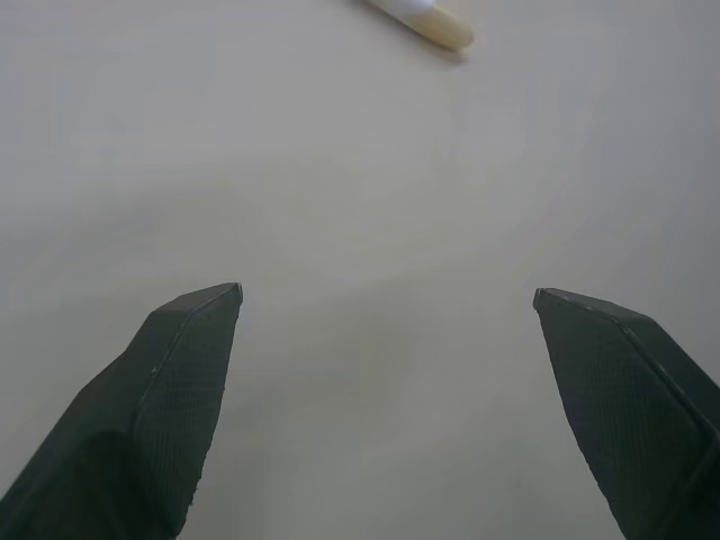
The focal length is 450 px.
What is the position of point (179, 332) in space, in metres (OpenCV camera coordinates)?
(-0.028, 0.010, 0.069)

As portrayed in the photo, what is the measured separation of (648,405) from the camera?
6.5 cm

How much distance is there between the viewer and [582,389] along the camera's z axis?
8.2 centimetres

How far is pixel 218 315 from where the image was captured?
0.087 meters

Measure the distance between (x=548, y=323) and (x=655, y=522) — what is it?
0.042 meters

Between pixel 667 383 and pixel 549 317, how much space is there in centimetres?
3.5

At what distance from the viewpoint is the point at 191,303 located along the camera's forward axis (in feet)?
0.259

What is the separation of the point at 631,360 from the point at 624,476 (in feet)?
0.062

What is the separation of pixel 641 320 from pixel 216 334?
75 mm

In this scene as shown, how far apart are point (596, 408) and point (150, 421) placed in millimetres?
72

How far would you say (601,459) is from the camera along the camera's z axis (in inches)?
2.98

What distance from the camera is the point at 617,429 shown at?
7.1 cm

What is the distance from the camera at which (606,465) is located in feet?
0.242

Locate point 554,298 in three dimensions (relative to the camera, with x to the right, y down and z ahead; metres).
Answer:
(0.042, 0.006, 0.094)

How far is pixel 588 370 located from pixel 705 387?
0.067 ft

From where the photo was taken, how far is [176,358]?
0.067 m

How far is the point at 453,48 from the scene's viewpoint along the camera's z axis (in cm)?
20.1

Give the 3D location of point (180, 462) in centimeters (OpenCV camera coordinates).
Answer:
(-2.8, 3.0, 6.8)
